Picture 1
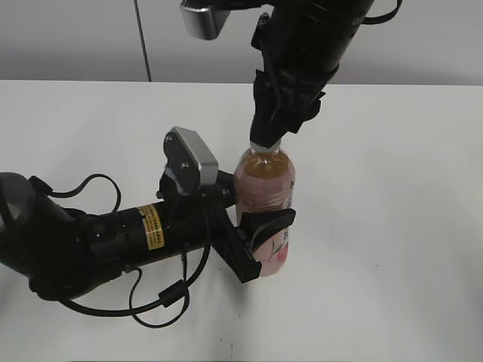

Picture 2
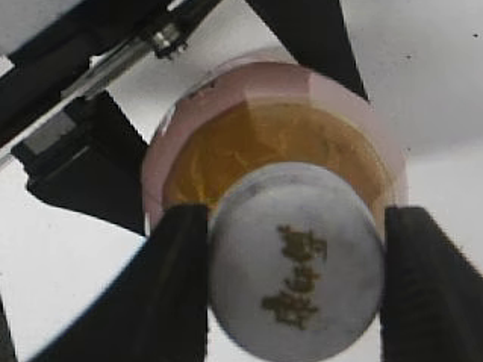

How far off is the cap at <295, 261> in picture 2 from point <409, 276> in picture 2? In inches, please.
0.7 in
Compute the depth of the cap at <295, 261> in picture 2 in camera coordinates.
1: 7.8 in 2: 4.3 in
2
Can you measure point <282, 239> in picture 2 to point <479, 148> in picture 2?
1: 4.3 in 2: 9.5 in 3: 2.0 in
2
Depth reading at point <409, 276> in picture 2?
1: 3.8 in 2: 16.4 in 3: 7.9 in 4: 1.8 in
1
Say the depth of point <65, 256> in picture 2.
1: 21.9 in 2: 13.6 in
2
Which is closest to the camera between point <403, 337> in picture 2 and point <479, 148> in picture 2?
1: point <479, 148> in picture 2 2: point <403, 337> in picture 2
2
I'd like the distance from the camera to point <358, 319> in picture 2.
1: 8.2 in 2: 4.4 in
2
